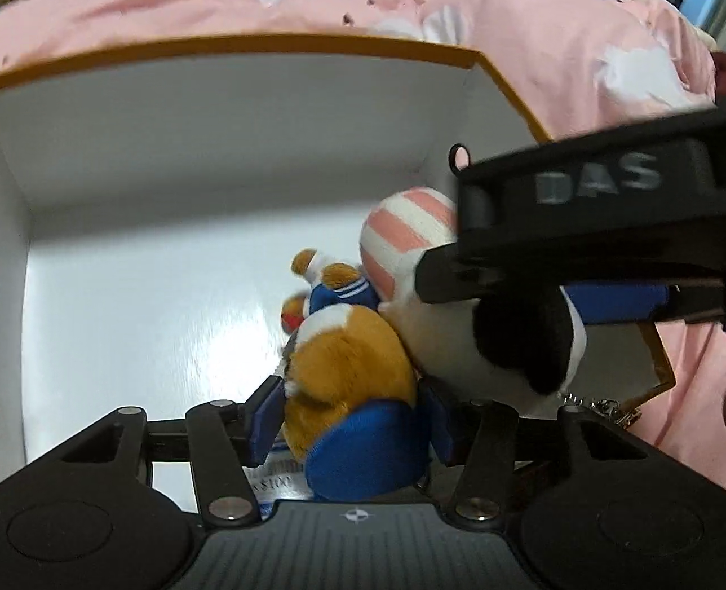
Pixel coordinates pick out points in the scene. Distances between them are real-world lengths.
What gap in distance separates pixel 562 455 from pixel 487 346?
4.9 centimetres

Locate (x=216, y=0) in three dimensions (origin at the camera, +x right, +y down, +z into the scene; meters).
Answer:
(-0.192, -0.387, 0.429)

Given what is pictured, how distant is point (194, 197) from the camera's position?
0.255m

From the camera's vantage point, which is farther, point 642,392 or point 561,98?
point 561,98

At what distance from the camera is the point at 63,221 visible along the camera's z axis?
0.730 feet

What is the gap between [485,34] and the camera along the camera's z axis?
31.0 centimetres

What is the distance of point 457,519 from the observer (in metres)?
0.060

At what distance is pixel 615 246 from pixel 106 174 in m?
0.270

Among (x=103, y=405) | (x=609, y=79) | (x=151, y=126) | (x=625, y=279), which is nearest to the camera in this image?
(x=625, y=279)

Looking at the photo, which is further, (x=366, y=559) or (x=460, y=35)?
(x=460, y=35)

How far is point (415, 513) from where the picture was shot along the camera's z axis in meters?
0.061

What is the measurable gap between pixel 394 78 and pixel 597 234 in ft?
0.688

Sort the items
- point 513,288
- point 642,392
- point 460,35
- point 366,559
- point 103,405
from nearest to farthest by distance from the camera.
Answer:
point 366,559
point 513,288
point 642,392
point 103,405
point 460,35

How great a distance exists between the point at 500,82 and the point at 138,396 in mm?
265

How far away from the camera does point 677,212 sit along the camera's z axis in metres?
0.051

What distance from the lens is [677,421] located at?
0.176m

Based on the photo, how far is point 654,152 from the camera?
54mm

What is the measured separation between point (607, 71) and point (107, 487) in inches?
13.78

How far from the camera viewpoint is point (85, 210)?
230 mm

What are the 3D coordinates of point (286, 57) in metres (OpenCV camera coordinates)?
(-0.041, -0.128, 0.199)

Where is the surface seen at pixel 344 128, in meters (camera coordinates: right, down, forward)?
(-0.012, -0.109, 0.261)

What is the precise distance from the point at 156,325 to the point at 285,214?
109mm
